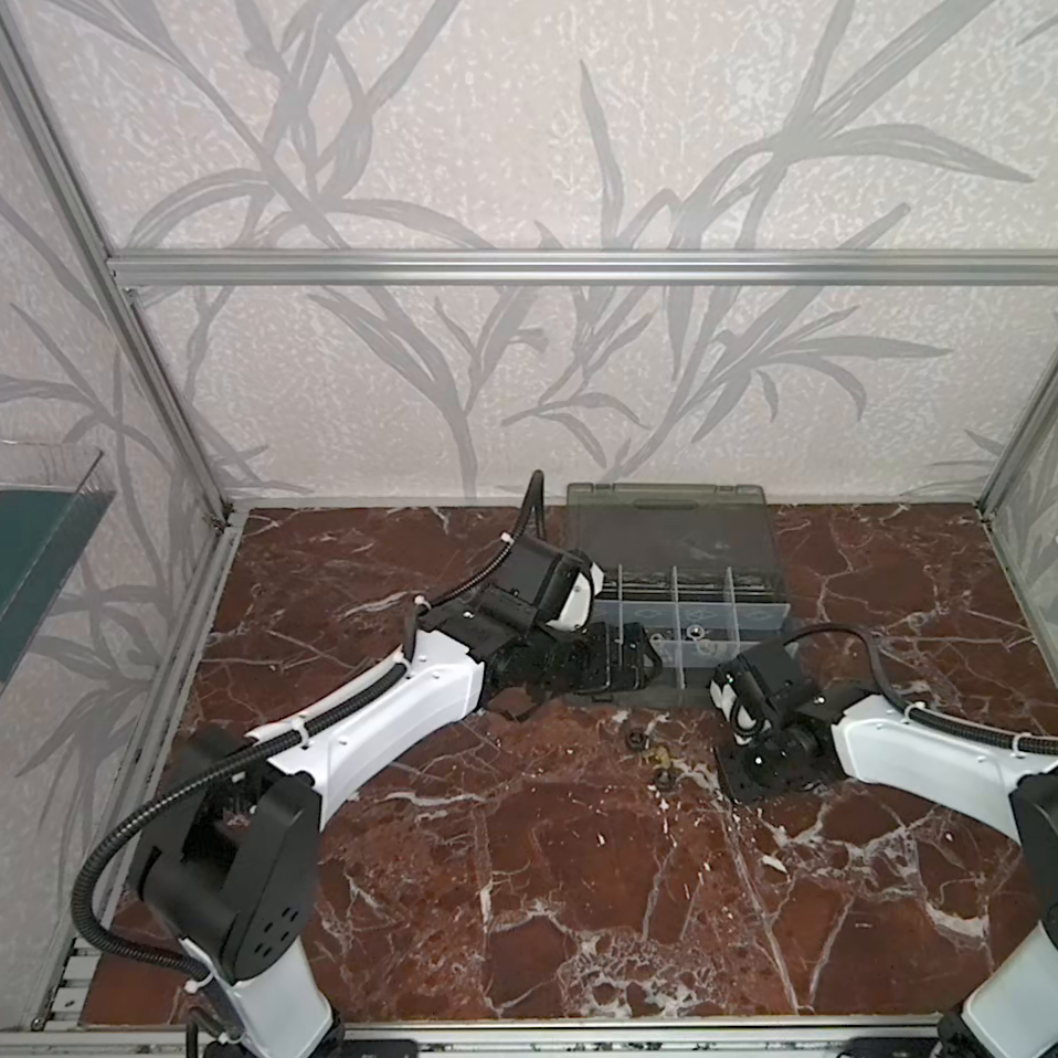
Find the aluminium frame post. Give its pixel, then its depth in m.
(1043, 405), 1.114 m
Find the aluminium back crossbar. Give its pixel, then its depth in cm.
(1041, 268), 96.9 cm
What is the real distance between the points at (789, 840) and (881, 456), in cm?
62.2
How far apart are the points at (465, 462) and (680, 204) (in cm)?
48.3
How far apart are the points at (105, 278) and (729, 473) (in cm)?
86.1
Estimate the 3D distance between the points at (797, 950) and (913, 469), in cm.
74.7
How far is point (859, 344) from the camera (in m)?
1.077
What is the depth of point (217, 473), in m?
1.222
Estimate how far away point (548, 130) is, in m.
0.873
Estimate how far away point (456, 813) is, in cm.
92.9
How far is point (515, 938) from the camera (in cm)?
84.0
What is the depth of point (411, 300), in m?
1.024
